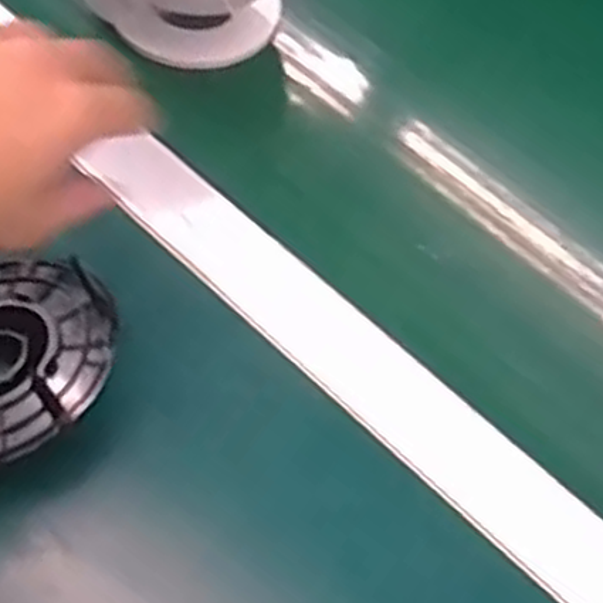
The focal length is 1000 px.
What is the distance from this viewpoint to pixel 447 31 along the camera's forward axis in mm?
1095

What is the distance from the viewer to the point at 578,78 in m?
1.093

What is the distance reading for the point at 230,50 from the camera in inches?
21.69

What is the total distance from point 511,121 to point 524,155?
42 millimetres

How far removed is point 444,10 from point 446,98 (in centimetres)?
9.9

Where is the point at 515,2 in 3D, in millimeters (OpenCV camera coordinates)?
(229, -318, 1072)

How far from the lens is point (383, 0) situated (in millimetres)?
1074

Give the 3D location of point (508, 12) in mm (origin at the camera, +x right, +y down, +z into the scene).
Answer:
(222, -309, 1077)

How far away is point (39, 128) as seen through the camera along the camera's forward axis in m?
0.325

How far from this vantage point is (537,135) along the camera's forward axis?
1132 mm

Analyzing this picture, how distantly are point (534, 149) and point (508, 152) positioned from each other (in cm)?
2.9

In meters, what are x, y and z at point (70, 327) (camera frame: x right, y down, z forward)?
(-0.094, 0.011, 0.407)

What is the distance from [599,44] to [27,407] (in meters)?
0.870

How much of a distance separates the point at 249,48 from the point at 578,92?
0.648m

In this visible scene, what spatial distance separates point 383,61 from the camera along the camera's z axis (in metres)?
1.117

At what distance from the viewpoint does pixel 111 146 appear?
1.474ft

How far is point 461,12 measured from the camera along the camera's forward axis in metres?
1.079
